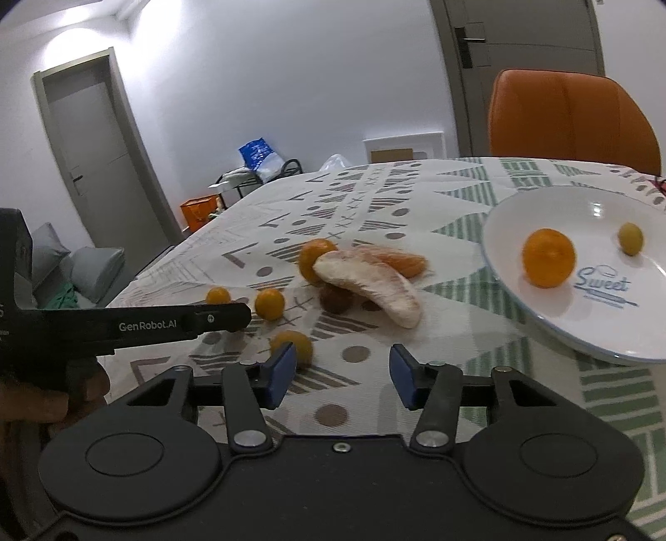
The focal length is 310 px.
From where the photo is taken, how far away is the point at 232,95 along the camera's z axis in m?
1.800

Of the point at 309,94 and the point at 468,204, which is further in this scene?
the point at 309,94

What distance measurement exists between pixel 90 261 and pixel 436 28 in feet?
7.237

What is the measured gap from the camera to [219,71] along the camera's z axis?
1706 millimetres

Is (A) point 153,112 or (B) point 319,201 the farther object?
(A) point 153,112

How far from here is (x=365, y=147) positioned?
1705 millimetres

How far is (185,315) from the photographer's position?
6.01 inches

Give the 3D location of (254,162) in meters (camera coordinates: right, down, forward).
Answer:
(-0.560, -0.718, 1.841)

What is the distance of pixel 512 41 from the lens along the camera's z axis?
40.76 inches

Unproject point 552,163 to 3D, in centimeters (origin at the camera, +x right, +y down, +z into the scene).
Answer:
(32.8, -17.4, 37.9)

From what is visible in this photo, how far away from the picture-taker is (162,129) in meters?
2.170

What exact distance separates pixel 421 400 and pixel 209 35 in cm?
243.4

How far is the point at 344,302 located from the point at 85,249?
6.480 ft

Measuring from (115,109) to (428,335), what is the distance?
9.838 ft

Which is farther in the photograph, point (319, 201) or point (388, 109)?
point (388, 109)

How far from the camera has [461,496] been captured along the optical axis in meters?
0.039

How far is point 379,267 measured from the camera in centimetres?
22.6
